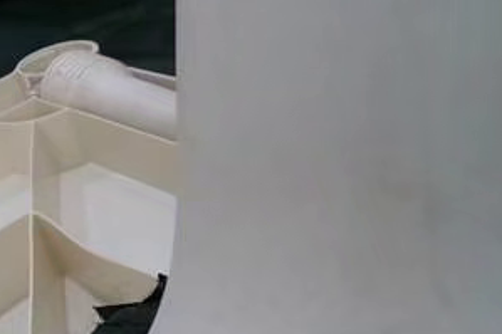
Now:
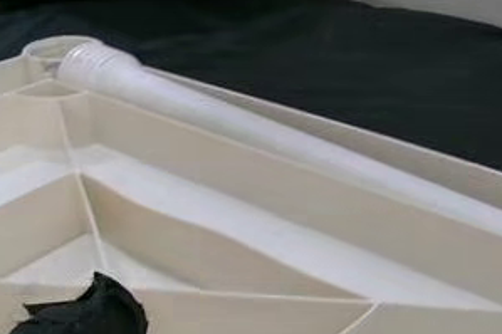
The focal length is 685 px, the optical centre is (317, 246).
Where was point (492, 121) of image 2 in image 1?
hidden
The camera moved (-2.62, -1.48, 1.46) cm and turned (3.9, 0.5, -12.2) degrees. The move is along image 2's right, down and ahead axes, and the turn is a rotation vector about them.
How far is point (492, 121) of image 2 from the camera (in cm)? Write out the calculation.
In image 1: hidden, so can't triangulate
Depth by eye ≈ 47.5 cm
